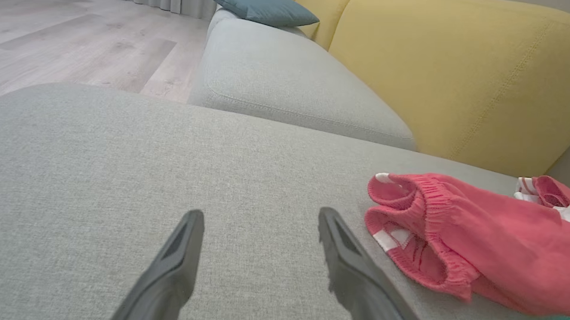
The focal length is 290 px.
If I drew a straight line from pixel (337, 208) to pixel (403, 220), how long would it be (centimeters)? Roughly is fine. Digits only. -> 6
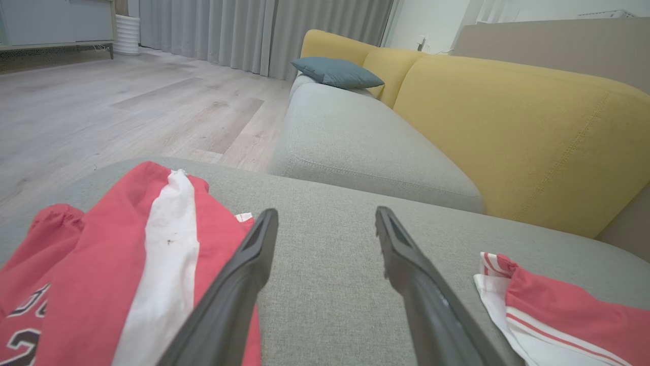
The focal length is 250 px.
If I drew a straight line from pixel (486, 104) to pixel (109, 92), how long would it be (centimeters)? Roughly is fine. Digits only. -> 202
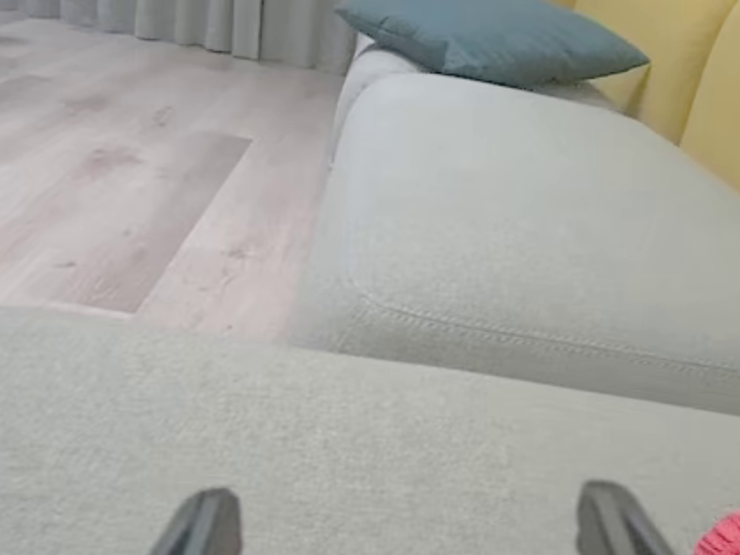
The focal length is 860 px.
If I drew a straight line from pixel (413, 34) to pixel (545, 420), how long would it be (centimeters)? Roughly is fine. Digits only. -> 142
